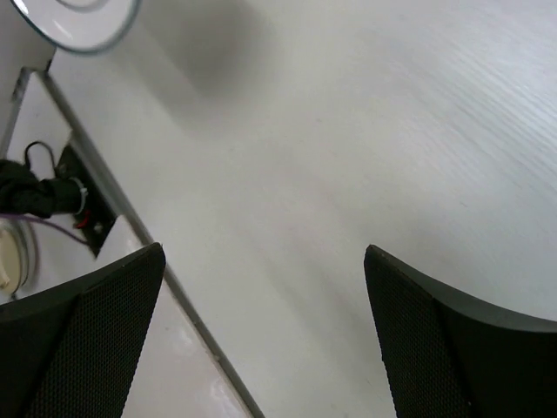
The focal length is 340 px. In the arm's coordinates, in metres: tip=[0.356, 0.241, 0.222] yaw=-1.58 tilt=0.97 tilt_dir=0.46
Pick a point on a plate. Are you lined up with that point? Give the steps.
Plate: pixel (82, 26)
Going straight down, the gripper lands at: (393, 222)
Error right in the picture ≈ -0.215 m
Error up in the picture ≈ 0.165 m
Picture right, in the arm's axes = (cos(yaw), sin(yaw)) = (cos(-1.58), sin(-1.58)) = (-0.009, -1.000)
Picture up, in the arm's axes = (-sin(yaw), cos(yaw)) = (1.000, -0.009)
Move = error right * picture right + error up * picture up = -0.215 * (-0.009, -1.000) + 0.165 * (1.000, -0.009) = (0.167, 0.214) m
New position = tip + move = (0.356, 0.241) + (0.167, 0.214) = (0.523, 0.455) m
Distance to move = sqrt(0.167^2 + 0.214^2) = 0.271 m
Lined up (within 0.02 m)? 0.271 >= 0.02, so no
